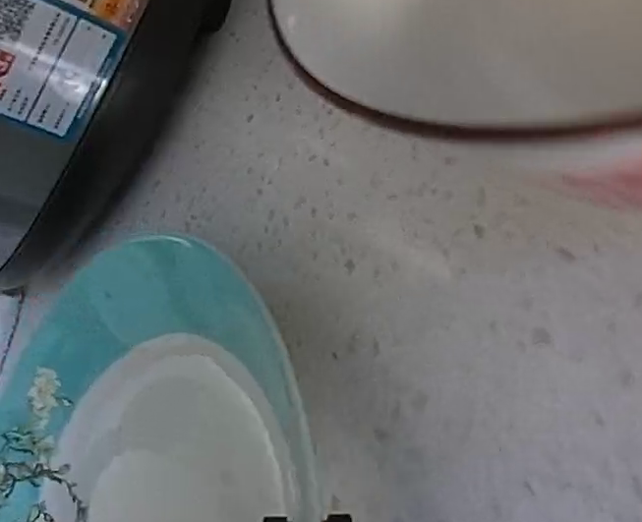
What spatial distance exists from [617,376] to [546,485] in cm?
2.3

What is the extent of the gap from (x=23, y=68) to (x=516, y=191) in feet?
0.530

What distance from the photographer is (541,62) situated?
12.3 cm

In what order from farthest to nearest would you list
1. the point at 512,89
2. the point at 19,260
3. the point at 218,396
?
the point at 19,260
the point at 218,396
the point at 512,89

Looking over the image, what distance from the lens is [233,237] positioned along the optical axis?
178 mm

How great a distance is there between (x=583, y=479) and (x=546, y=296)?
0.034 metres

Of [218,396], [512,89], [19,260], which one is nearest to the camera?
[512,89]

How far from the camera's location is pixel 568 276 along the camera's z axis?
0.345 ft

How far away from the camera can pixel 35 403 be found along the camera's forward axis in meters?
0.205

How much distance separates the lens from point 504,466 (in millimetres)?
102

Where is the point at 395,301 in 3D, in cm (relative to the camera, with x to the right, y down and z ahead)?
(1.6, 0.9, 13.1)

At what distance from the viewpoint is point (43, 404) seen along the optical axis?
0.204m

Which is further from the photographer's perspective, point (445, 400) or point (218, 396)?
point (218, 396)

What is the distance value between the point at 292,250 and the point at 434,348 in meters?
0.053

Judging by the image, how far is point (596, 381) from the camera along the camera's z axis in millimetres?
96

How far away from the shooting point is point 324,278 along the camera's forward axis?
14.7 cm

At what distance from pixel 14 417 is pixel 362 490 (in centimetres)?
15.5

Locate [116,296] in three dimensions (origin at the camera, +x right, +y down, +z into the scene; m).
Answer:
(-0.064, 0.010, 0.183)

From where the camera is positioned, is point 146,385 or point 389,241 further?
point 146,385

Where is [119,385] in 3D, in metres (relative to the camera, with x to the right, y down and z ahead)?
(-0.066, 0.039, 0.187)

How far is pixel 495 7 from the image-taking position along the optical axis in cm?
13.5

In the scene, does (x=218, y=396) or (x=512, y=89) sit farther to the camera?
(x=218, y=396)

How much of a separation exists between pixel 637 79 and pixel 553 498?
0.271ft
